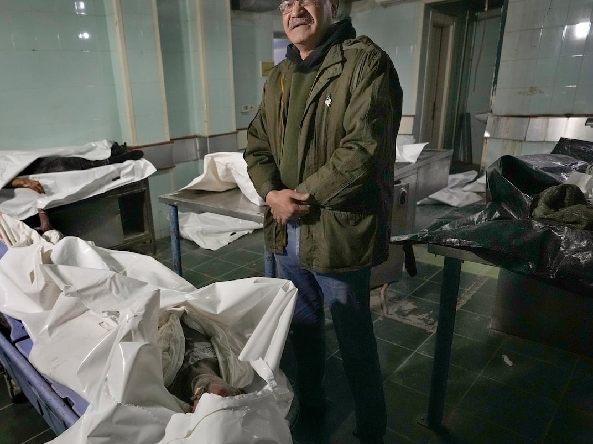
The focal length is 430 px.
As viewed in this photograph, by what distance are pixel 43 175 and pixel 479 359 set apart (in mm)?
2944

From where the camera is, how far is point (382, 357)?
2.35m

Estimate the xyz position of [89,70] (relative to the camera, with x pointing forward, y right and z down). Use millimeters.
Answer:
(3560, -1796, -1317)

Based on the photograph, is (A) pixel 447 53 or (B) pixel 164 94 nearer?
(B) pixel 164 94

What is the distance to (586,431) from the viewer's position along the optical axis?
1896 millimetres

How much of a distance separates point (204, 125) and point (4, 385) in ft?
10.1

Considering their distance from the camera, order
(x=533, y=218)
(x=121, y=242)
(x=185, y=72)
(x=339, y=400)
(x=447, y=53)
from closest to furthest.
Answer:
1. (x=533, y=218)
2. (x=339, y=400)
3. (x=121, y=242)
4. (x=185, y=72)
5. (x=447, y=53)

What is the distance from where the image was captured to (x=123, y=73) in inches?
143

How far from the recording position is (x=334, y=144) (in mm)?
1453

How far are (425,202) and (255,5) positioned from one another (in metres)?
2.83

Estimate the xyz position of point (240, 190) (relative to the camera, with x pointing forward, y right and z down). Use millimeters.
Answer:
(2620, -350, -192)

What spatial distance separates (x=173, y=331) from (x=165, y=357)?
0.10 metres

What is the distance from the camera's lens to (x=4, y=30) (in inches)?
117

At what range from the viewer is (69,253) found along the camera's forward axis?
1.55 metres

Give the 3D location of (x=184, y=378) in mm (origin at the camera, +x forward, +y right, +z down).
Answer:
(1199, -325, 451)

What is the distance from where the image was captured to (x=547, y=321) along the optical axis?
97.5 inches

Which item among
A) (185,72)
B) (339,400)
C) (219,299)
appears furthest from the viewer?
(185,72)

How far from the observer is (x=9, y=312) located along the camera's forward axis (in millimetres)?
1486

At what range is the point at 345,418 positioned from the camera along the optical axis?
6.27 feet

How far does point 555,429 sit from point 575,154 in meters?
1.73

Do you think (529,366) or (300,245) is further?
(529,366)

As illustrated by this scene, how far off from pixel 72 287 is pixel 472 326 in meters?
2.28

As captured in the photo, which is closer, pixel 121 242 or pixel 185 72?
pixel 121 242
